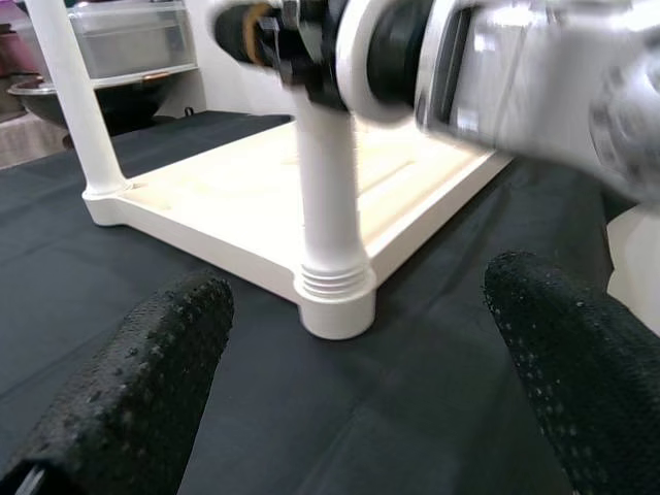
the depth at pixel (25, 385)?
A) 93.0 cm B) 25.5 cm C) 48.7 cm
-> B
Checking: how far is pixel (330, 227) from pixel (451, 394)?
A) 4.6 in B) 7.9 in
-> A
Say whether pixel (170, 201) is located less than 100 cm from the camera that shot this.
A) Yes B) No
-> A
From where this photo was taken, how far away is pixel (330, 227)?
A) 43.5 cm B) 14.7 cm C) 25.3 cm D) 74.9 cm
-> C
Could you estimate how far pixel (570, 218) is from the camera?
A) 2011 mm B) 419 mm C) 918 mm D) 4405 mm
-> B
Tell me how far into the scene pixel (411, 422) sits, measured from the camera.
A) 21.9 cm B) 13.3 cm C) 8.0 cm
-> A
